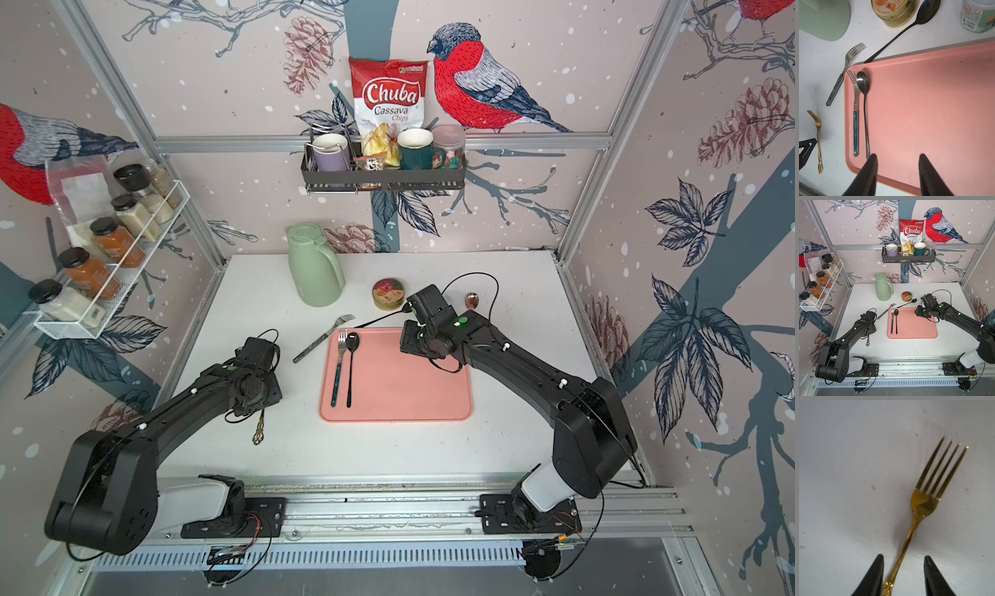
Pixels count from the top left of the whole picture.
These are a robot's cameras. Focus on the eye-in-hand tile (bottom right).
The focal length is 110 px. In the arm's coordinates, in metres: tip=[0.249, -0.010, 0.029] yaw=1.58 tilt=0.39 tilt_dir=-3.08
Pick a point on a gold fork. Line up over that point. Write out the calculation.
Gold fork: pixel (926, 500)
Spot straight below the gripper: (905, 546)
Gap right in the image ≈ 0.021 m
Gap up in the image ≈ 0.046 m
Image right, in the arm's axes = (cos(yaw), sin(yaw)) = (cos(1.58), sin(1.58)) = (-0.009, 1.000)
Image up, in the arm's axes = (-sin(yaw), cos(yaw)) = (-1.000, -0.009)
Move = gap right × image right + gap up × image up = 0.021 × (-0.009, 1.000) + 0.046 × (-1.000, -0.009) = (-0.046, 0.021) m
New position = tip + move = (0.249, -0.010) + (-0.046, 0.021) = (0.203, 0.011) m
Length of the move = √((-0.046)² + 0.021²) = 0.051 m
Already lined up (within 0.02 m)? 0.051 ≥ 0.02, so no
